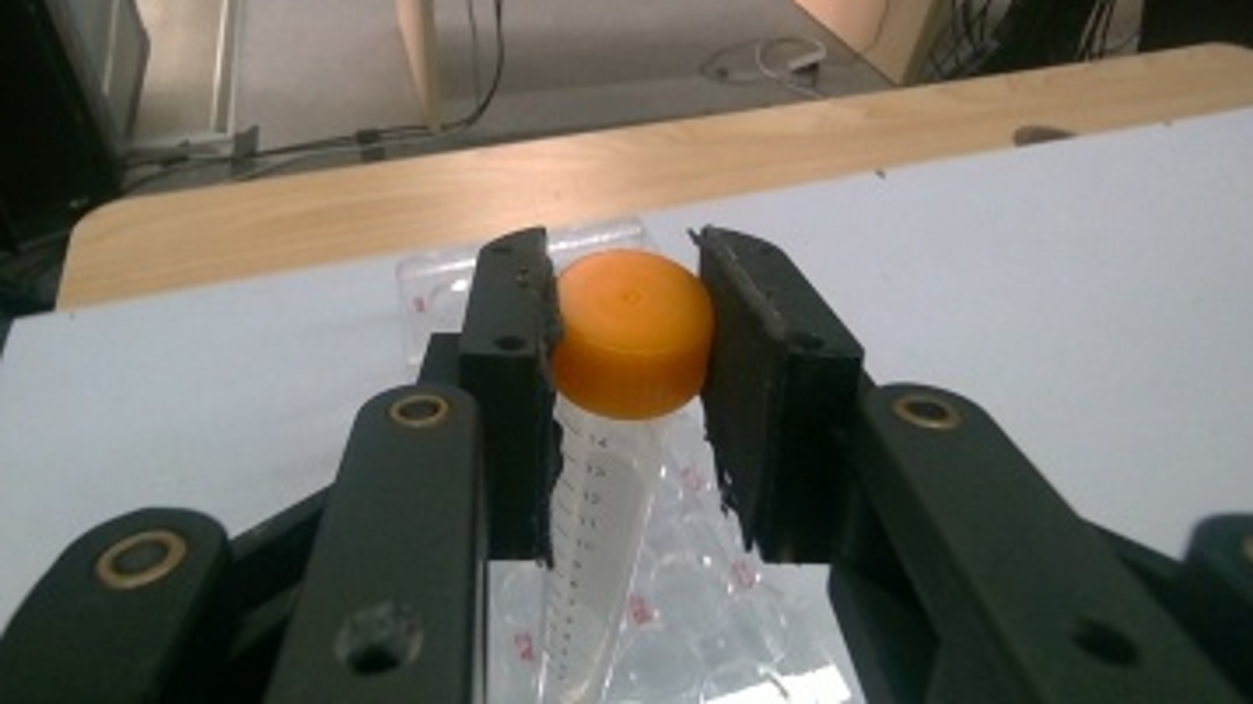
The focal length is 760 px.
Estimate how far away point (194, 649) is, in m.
0.052
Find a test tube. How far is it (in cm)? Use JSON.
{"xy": [631, 355], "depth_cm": 8.9}
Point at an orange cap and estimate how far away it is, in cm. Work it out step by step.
Location: (635, 302)
Opposite edges: (566, 331), (709, 338)
Size in the image = √((709 - 566)² + (338 - 331)²) = 143 px
True size ≈ 1.8 cm
Distance = focal length × true size / size in the image = 760 × 1.8 / 143 = 9.6 cm
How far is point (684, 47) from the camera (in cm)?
195.9
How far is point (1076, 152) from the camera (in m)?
0.411
